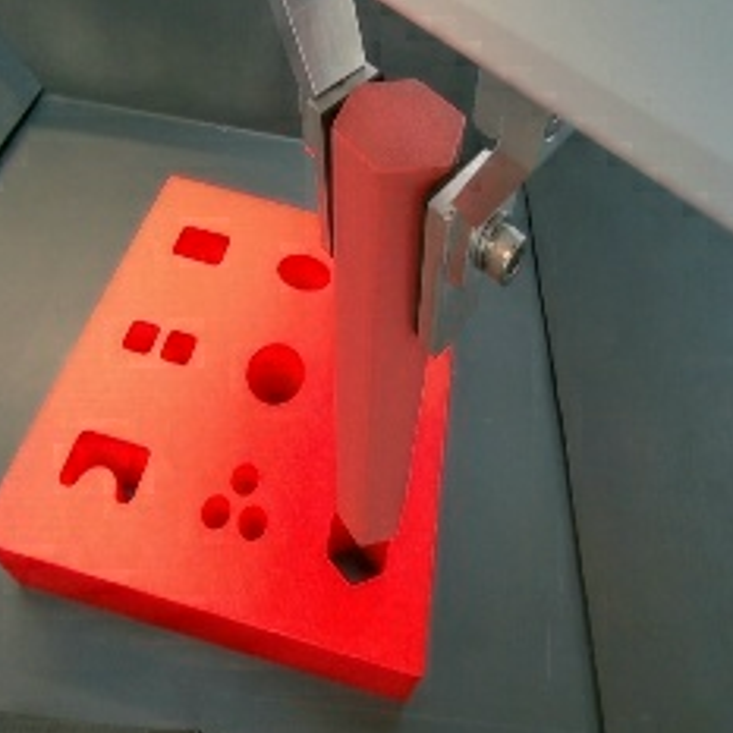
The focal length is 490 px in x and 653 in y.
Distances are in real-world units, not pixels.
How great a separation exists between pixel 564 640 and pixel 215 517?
0.713ft

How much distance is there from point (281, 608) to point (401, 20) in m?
0.392

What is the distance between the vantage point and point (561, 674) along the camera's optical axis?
29.0cm

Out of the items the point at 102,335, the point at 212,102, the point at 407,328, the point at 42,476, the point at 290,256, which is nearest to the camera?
the point at 407,328

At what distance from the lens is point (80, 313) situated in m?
0.372

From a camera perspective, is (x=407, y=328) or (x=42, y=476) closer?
(x=407, y=328)

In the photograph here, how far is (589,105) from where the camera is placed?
0.226 ft

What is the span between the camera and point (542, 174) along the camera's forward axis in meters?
0.490

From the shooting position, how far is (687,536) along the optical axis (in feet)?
0.915

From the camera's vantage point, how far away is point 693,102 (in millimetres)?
60

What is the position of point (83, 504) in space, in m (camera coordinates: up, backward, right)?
(-0.054, -0.256, -0.148)

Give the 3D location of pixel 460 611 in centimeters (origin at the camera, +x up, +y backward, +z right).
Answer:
(-11.4, -30.1, 5.8)

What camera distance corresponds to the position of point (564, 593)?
1.029 feet

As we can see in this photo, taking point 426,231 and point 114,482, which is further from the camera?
point 114,482

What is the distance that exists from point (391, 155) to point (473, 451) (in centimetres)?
26.3

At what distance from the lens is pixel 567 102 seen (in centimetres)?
7.1

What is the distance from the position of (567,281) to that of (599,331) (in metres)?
0.054

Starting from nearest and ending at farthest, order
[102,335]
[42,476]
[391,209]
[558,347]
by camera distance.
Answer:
[391,209], [42,476], [102,335], [558,347]

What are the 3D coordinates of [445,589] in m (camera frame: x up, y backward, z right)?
(-0.105, -0.307, 0.049)

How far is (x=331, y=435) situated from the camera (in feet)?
0.953

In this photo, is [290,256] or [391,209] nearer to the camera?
[391,209]

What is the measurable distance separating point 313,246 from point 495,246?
26.3 centimetres
